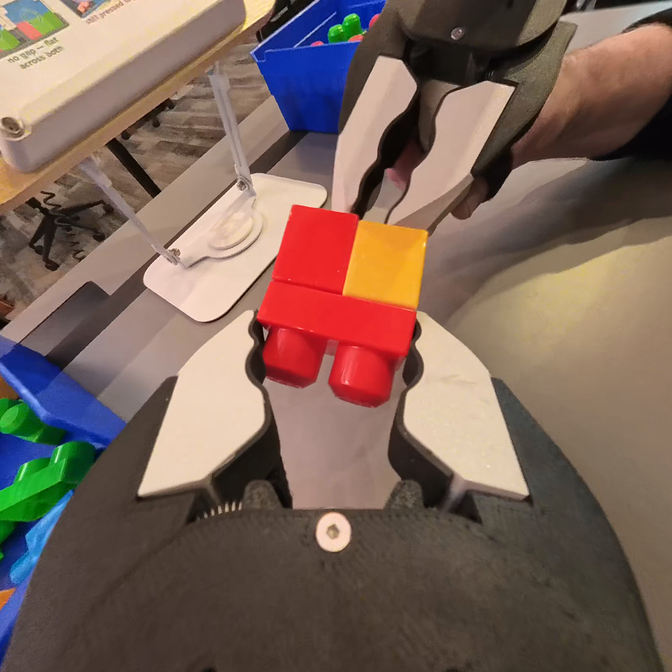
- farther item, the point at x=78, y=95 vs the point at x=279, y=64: point at x=279, y=64
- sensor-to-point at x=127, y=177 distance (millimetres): 2600
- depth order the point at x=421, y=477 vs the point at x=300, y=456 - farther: point at x=300, y=456
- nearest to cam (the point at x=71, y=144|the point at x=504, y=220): point at x=71, y=144
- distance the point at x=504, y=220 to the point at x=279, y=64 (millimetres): 355
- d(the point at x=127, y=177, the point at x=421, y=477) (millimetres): 3524
